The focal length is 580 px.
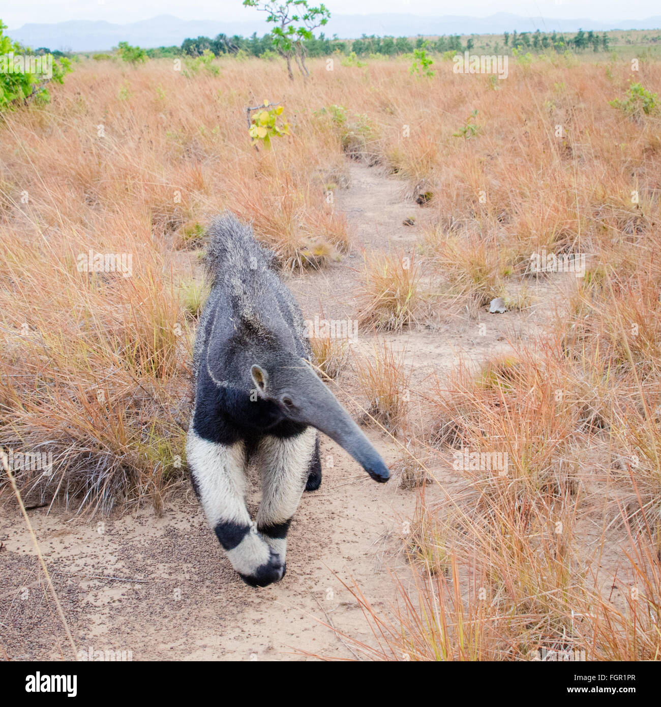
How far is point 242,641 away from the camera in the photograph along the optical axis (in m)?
2.61

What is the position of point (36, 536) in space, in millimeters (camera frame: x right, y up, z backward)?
(-1655, -1033, -3285)

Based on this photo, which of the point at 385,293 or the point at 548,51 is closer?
the point at 385,293

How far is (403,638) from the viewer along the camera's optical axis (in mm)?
2045

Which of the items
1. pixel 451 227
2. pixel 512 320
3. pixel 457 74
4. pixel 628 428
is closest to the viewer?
pixel 628 428

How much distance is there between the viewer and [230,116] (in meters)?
9.87

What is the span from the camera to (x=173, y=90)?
11.9 metres

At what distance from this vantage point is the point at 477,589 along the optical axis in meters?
2.58

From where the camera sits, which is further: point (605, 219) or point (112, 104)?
point (112, 104)

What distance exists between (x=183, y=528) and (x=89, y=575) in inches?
22.0

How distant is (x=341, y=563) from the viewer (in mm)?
3076

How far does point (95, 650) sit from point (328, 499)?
1550 mm

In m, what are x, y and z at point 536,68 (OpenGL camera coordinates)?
(4.77, 6.60, -13.49)

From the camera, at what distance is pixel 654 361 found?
3.73 metres

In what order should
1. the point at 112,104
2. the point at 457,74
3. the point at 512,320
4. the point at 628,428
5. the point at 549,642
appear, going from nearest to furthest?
the point at 549,642
the point at 628,428
the point at 512,320
the point at 112,104
the point at 457,74

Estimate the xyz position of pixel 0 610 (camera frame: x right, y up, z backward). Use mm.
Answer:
(-1601, -1248, -2830)

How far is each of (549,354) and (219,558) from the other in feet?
8.36

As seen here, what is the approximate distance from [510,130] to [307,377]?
8.36 metres

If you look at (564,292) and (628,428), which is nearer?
(628,428)

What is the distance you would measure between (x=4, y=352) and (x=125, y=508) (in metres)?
1.43

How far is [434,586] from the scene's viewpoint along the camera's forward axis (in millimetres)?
2803

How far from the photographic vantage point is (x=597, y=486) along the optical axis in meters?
3.15

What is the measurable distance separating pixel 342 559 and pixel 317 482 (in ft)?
2.37
